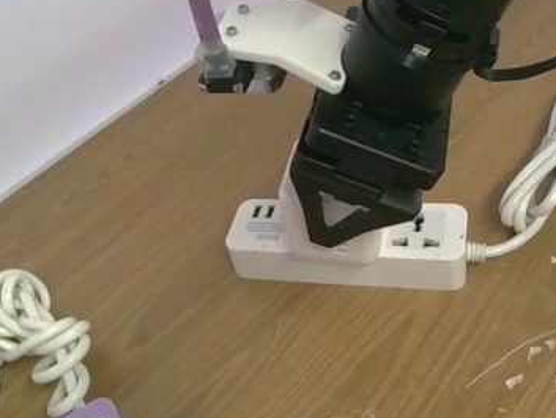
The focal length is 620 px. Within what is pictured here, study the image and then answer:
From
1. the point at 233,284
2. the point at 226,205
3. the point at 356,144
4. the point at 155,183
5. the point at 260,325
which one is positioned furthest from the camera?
the point at 155,183

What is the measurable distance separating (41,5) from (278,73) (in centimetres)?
33.3

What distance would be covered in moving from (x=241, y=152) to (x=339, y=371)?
0.769 feet

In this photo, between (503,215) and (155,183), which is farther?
(155,183)

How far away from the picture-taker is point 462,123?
0.502m

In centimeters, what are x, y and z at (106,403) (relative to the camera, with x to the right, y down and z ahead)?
(-9.5, 10.8, 34.6)

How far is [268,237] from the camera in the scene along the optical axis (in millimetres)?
411

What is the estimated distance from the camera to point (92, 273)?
46.8cm

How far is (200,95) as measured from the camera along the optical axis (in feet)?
2.019

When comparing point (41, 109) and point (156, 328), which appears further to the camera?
point (41, 109)

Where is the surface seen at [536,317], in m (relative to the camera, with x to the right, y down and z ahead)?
(0.156, 0.065, 0.359)

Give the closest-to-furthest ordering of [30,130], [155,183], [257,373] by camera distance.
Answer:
[257,373] → [155,183] → [30,130]

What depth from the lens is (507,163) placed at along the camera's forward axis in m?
0.457

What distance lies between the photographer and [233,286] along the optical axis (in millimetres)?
429

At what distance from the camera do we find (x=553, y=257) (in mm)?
388

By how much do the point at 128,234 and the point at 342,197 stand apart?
24.3 centimetres

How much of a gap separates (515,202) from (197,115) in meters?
0.312

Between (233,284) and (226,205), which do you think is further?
(226,205)

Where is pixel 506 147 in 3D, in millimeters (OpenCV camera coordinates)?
(178, -48, 471)

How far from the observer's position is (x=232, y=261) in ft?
1.464

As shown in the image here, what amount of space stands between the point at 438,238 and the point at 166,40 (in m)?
0.401

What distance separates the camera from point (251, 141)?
544mm

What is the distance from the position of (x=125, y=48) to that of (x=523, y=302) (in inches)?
17.69
